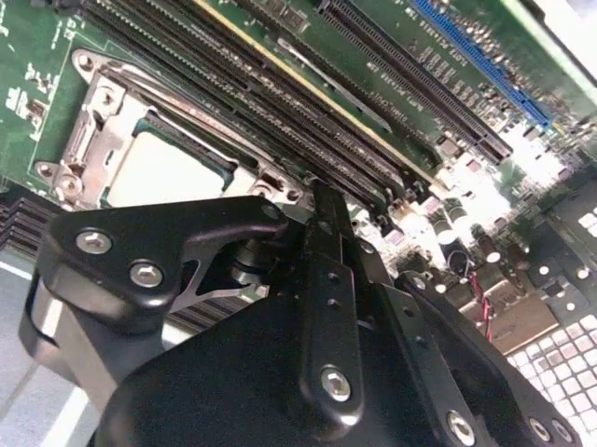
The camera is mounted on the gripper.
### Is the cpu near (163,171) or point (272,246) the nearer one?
point (272,246)

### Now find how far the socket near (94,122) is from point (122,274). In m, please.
0.103 m

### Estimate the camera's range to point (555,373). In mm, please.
148 mm

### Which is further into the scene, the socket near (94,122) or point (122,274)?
the socket near (94,122)

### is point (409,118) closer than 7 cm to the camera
no

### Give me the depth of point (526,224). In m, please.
0.171 m

